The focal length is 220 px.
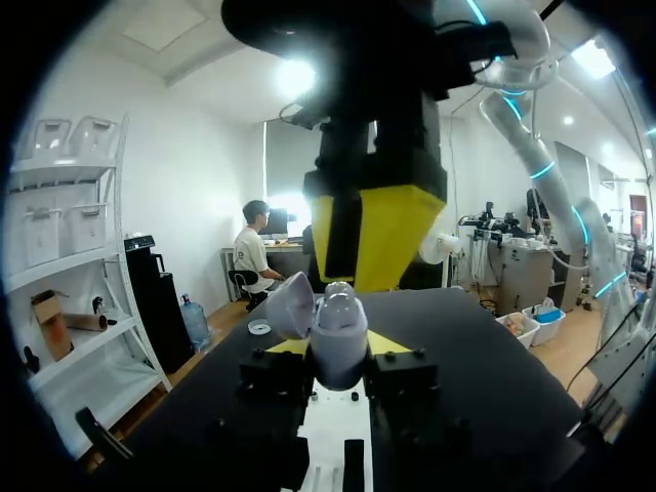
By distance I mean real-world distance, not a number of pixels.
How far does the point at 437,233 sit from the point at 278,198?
86.32 inches

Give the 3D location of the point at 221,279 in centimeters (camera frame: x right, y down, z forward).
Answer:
(-137.8, 34.0, 229.3)

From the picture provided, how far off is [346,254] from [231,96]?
2695mm

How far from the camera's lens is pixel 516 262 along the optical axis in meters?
1.354

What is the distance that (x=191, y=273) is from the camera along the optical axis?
1.813m

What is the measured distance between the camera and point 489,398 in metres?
0.204

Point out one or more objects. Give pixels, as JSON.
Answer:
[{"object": "pale lavender earbud case", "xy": [336, 323]}]

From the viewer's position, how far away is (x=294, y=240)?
2463 millimetres

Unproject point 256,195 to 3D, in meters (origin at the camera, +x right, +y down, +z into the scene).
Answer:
(-1.155, -0.792, 2.859)

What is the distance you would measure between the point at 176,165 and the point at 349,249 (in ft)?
7.569

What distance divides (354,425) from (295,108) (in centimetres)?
313.5

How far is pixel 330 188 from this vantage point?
86 millimetres

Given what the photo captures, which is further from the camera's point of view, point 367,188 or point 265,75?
point 265,75

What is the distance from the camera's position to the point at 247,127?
2.657 meters

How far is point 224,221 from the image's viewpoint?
2.373 metres

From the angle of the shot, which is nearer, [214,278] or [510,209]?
[214,278]

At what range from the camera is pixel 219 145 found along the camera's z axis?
7.030ft
